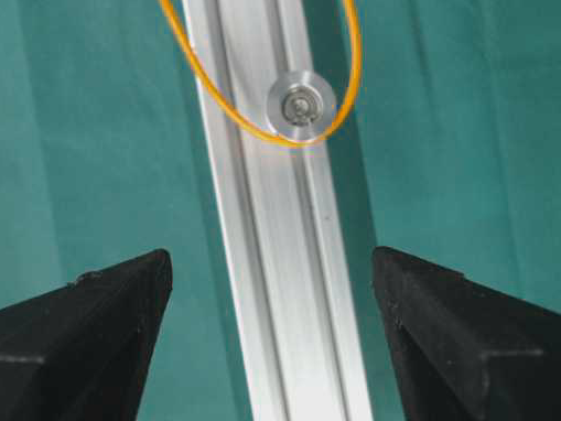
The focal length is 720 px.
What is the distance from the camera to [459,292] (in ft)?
0.37

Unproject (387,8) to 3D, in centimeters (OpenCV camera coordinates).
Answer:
(5.7, -10.8, 38.9)

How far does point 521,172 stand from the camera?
0.39m

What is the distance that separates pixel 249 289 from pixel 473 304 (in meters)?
0.26

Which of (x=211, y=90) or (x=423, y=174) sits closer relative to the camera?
(x=211, y=90)

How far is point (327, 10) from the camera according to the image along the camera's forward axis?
1.267ft

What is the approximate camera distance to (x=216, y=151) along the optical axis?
0.35 m

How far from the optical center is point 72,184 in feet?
1.23

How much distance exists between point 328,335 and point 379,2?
17.9 cm

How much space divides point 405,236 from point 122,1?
0.20m

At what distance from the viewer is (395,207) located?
38.8cm

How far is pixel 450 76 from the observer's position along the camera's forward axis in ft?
1.28

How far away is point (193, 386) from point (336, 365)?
7.9 cm

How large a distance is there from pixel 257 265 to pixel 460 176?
123mm

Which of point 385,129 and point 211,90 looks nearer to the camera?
point 211,90

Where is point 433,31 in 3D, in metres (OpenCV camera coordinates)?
(0.083, -0.097, 0.391)

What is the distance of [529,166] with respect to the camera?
39.4 centimetres

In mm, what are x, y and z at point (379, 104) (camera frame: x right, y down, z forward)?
(53, -57, 388)

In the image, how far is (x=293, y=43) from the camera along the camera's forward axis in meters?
0.36

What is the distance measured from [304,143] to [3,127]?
16.4 cm
